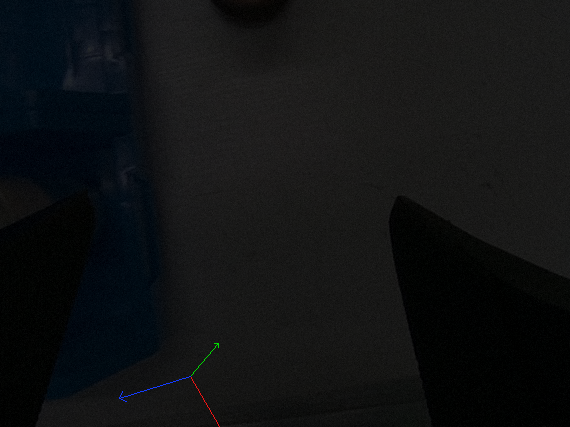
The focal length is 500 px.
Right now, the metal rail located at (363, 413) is 28.4 centimeters from the gripper tips.
